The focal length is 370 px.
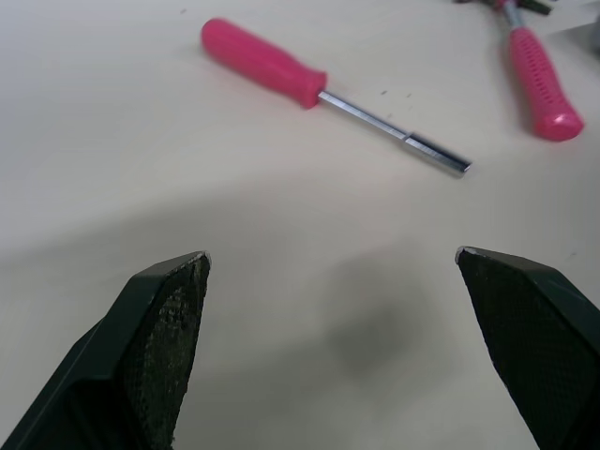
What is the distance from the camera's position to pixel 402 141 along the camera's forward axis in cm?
18.2

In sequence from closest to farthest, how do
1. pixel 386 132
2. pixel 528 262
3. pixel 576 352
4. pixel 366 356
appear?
pixel 576 352, pixel 528 262, pixel 366 356, pixel 386 132

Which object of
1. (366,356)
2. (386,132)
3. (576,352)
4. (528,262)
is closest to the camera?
(576,352)

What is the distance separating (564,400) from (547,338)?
0.033 feet

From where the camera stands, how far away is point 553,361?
0.215ft

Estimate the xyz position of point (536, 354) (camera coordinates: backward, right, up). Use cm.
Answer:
(-7.0, 4.5, -2.5)

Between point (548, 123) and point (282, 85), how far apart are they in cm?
14.1

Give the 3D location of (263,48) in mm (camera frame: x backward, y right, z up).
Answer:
(-207, -22, 99)

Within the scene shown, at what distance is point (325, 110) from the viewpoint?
0.659 feet

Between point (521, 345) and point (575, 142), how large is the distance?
0.172m

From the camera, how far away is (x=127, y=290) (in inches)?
2.78

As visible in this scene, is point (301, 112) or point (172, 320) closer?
point (172, 320)

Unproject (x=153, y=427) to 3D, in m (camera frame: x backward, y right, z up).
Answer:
(-0.064, -0.026, -0.035)

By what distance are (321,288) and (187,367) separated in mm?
64

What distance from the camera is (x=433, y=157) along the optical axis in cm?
17.7

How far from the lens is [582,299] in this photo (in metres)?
0.067

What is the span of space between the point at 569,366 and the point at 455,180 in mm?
125

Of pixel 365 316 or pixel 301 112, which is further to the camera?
pixel 301 112

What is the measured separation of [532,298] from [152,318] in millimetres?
71

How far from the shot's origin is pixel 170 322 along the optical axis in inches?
2.87

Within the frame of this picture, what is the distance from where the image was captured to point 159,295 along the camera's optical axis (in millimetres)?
69

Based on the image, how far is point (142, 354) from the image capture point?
0.203ft
